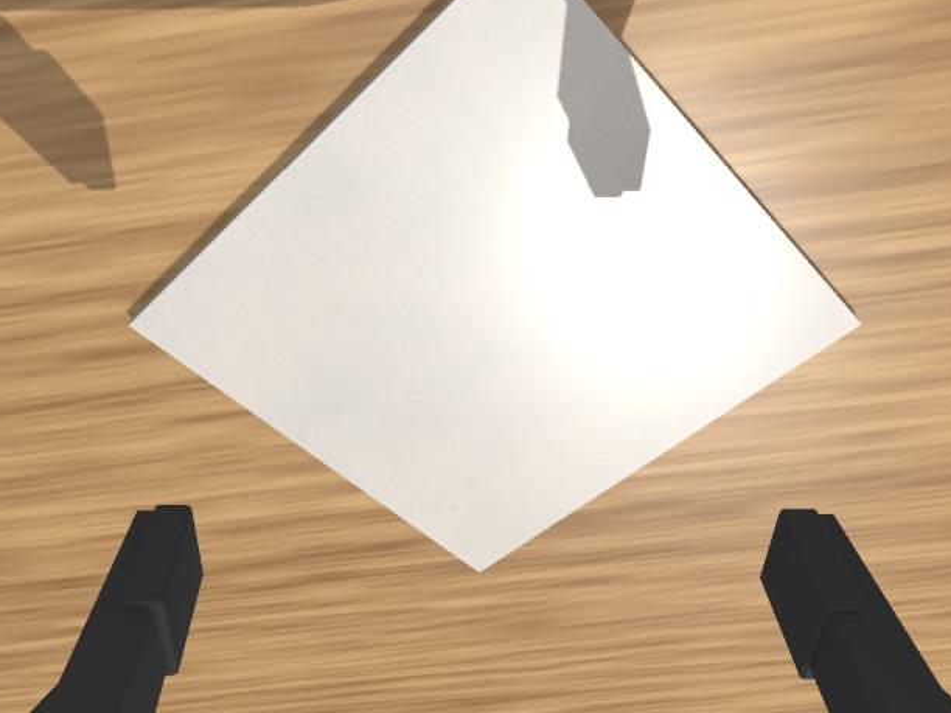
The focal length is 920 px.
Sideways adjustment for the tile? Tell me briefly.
Looks like 0.6 centimetres to the right.
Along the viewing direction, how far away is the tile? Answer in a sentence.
I'd say 18.3 centimetres.
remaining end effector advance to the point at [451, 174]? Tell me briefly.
The point at [451, 174]: 6.0 centimetres.
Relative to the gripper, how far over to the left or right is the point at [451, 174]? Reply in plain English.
0.4 centimetres to the left to line up with the point at [451, 174].
